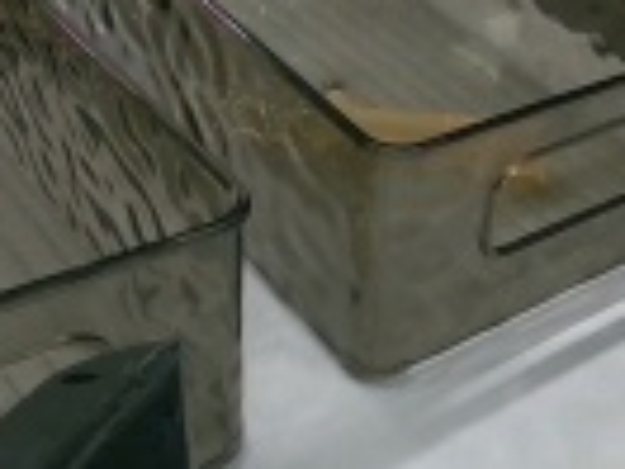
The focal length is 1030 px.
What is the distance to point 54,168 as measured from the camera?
0.314 meters

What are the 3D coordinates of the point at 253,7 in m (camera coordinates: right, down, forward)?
(-0.021, -0.091, 0.438)

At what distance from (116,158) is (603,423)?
14.2 cm

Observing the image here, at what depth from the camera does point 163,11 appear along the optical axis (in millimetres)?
304

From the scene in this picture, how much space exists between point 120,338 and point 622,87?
13.7 centimetres

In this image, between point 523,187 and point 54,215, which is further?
point 523,187

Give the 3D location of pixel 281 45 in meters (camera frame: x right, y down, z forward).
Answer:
(-0.010, -0.073, 0.416)

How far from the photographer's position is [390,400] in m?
0.273

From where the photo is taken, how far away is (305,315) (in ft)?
0.959

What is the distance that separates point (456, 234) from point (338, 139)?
0.040 m

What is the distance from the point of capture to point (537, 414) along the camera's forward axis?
0.883 feet

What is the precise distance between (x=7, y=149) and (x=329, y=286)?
12.9 cm

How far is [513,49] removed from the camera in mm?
408

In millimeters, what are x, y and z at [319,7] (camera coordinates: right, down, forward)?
(5, -93, 441)

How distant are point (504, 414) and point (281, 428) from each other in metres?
0.059

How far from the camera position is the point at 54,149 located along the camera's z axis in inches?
12.12

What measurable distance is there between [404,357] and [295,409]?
0.105 ft

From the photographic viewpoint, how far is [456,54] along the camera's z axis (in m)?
0.415

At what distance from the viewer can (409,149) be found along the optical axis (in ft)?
0.754
